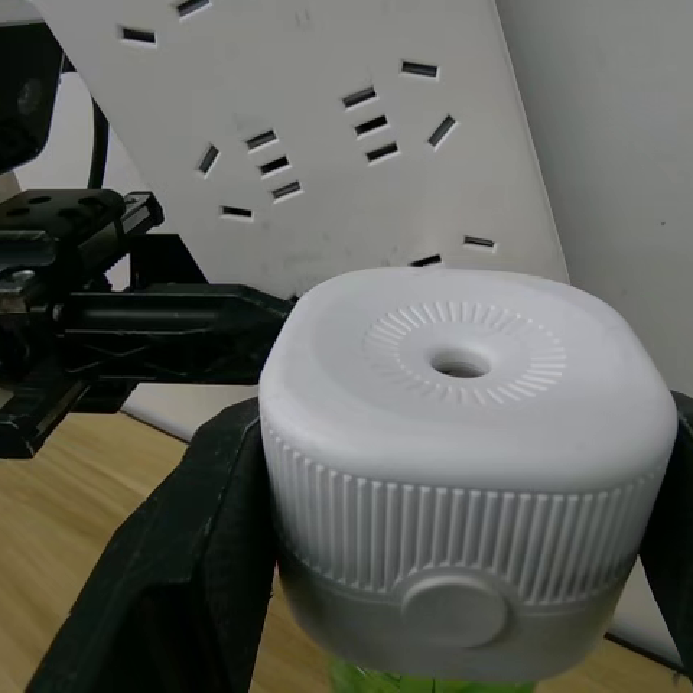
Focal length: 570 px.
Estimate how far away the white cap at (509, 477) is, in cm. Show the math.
Actual span ≈ 4.8 cm
Opposite edges: (269, 461), (657, 487)
Span in pixels = √((657 - 269)² + (487 - 461)²) = 389 px
Depth = focal length · actual span / span in pixels = 570 · 4.8 / 389 = 7.0 cm
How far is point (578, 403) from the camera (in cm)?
7.2
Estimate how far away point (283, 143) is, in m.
0.123
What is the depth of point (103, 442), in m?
0.512
